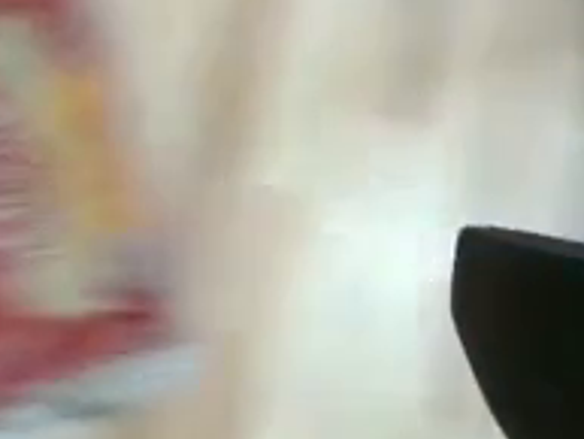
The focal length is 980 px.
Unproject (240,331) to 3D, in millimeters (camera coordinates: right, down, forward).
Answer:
(-26, 52, 471)

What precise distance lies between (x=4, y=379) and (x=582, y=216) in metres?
0.43

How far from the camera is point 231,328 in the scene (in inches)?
18.42

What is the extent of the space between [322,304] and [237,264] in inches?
2.23

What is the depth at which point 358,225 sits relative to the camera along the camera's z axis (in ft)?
1.78

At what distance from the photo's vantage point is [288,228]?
50.6 centimetres

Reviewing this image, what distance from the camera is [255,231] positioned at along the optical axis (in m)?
0.49

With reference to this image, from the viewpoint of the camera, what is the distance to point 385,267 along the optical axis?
0.55 m

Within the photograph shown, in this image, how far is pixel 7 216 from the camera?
324 mm

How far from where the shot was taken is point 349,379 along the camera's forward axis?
0.52 meters

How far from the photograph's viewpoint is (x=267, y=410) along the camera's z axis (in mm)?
475

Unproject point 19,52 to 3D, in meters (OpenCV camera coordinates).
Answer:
(-0.100, -0.061, 0.346)

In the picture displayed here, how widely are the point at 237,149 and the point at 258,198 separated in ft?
0.09

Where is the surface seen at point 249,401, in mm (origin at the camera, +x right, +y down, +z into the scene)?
(-22, 83, 468)

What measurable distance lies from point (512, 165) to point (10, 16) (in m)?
0.36

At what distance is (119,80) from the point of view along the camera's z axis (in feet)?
1.46
